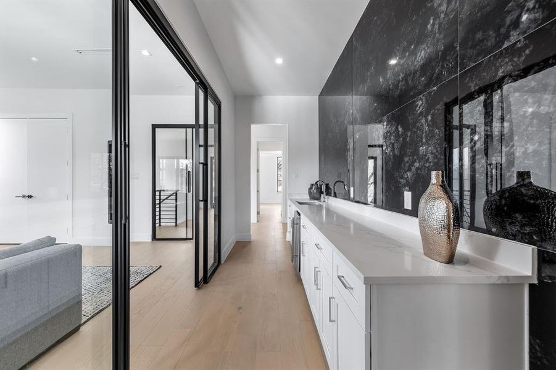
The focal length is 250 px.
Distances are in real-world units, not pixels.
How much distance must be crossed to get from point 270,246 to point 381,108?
3120mm

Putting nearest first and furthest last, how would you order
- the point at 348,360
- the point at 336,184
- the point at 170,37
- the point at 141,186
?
the point at 348,360 < the point at 170,37 < the point at 336,184 < the point at 141,186

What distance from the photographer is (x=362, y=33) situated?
2572mm

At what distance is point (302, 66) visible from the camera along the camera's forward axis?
12.2ft

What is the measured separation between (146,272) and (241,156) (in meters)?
2.55

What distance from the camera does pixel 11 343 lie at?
823mm

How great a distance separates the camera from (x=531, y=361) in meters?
0.89

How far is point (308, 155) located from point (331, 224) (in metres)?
3.18

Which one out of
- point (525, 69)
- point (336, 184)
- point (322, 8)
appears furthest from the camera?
point (336, 184)

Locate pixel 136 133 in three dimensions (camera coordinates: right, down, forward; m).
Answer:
(-2.74, -0.99, 4.85)

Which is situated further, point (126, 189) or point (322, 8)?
point (322, 8)

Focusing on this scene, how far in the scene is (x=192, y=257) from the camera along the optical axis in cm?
393

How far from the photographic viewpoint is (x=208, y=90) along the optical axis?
3.02 meters

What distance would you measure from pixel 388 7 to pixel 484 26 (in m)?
1.19

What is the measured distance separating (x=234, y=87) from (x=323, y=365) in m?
4.23

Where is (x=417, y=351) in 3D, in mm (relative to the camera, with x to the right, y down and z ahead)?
(488, 584, 879)

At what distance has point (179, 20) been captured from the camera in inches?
79.2

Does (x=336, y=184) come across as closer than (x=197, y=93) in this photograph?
No

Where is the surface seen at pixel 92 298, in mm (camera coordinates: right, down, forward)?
(-873, 537, 1186)

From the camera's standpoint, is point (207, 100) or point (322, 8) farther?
point (207, 100)

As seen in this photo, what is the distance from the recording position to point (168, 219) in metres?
5.00

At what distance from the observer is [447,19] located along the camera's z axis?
1292 millimetres

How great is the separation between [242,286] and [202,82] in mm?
2326
